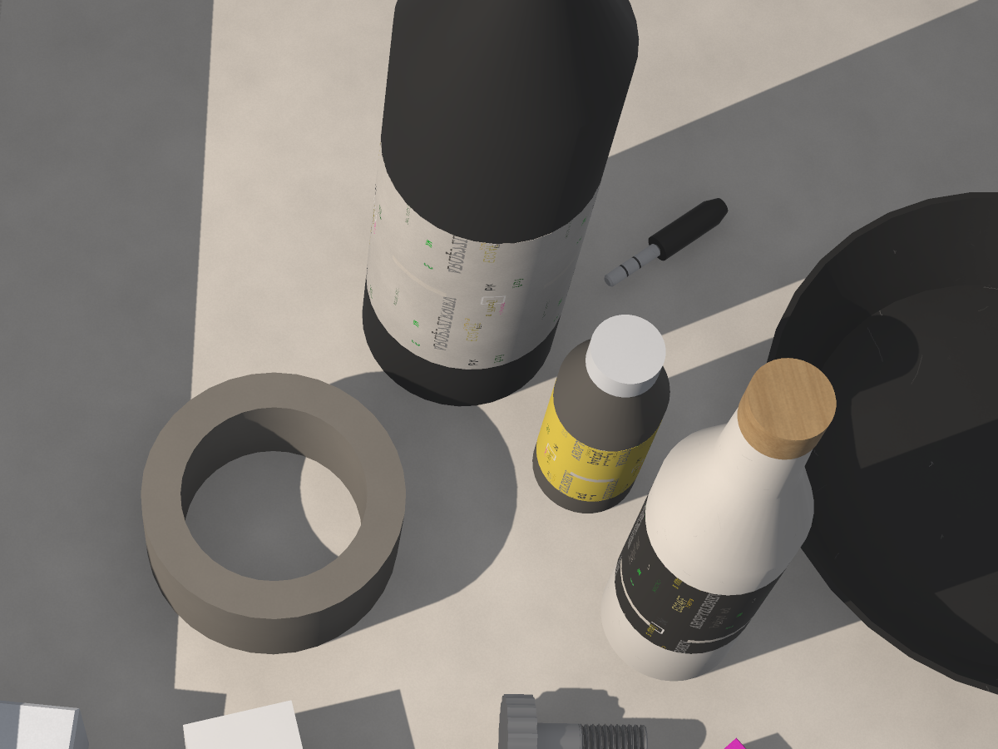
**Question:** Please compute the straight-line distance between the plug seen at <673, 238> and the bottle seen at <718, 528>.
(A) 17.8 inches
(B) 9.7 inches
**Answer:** B

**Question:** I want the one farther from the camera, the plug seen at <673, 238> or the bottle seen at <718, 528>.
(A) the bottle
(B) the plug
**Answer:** B

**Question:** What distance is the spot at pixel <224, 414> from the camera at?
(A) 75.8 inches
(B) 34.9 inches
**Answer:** B

